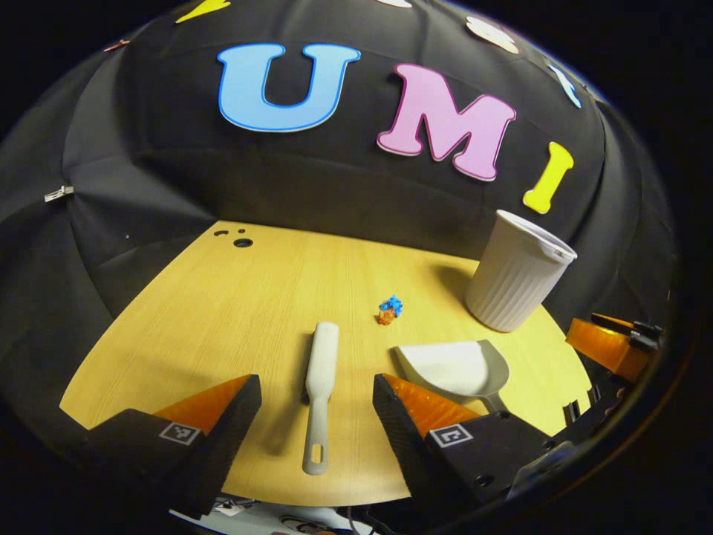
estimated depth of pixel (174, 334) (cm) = 25.5
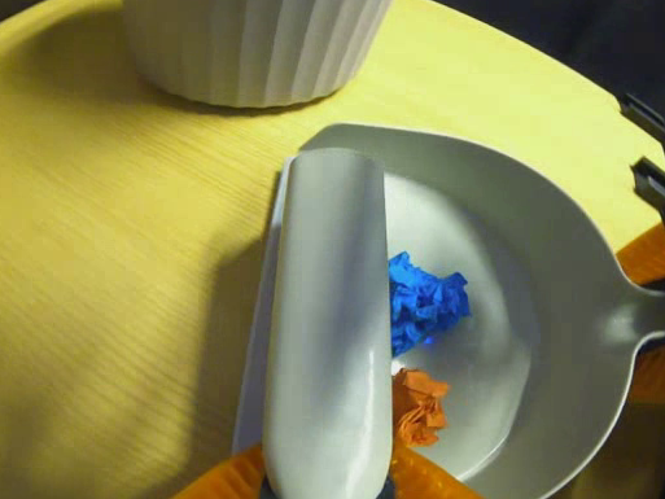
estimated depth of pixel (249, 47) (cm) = 20.1
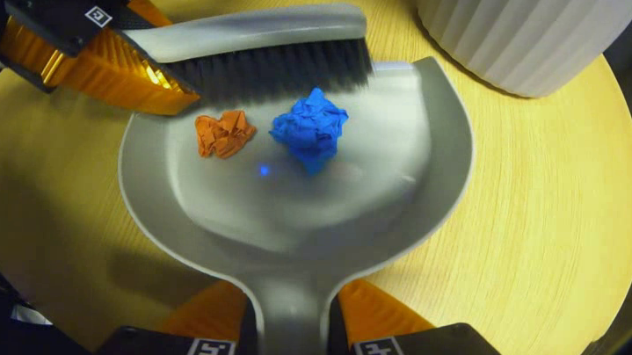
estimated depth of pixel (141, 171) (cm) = 13.6
